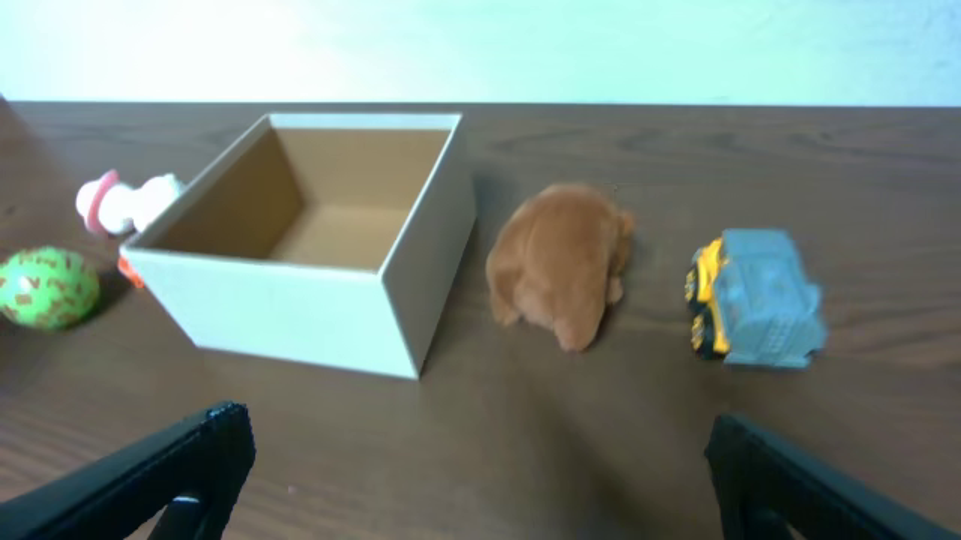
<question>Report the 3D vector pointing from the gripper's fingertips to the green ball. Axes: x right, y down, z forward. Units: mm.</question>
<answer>-335, -27, 284</answer>
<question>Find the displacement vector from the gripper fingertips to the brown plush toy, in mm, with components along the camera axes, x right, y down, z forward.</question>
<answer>55, -47, 215</answer>
